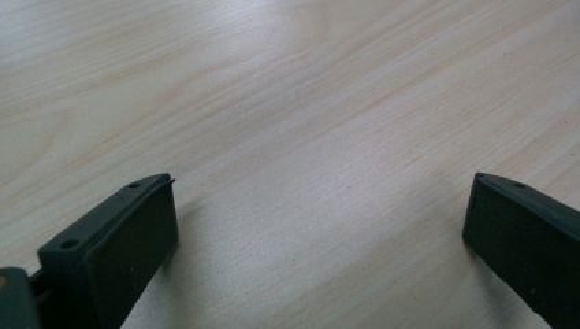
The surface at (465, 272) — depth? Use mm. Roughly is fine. It's about 98 millimeters away.
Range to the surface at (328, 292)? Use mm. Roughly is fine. Roughly 96 millimeters.
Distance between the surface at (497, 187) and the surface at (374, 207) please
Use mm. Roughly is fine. Just about 42 millimeters.
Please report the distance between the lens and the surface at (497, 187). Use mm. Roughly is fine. Maybe 73 millimeters.
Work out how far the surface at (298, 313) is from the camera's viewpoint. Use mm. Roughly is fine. I'd estimate 93 millimeters.
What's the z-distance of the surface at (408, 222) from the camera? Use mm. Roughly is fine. The surface at (408, 222) sits about 106 millimeters away.
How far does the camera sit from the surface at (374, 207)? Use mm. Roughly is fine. 108 millimeters from the camera.
